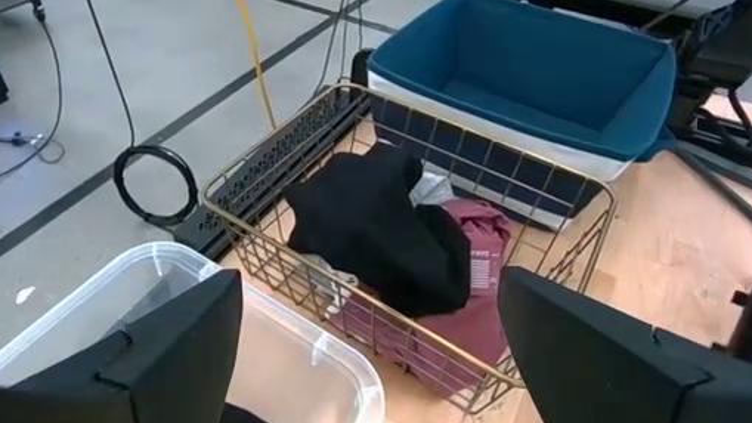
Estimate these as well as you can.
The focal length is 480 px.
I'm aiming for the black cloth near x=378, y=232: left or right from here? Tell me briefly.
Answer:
It's right for the black cloth near x=378, y=232.
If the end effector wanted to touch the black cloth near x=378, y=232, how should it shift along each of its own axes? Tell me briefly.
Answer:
It's 1.2 inches right, 3.4 inches down and 8.8 inches forward.
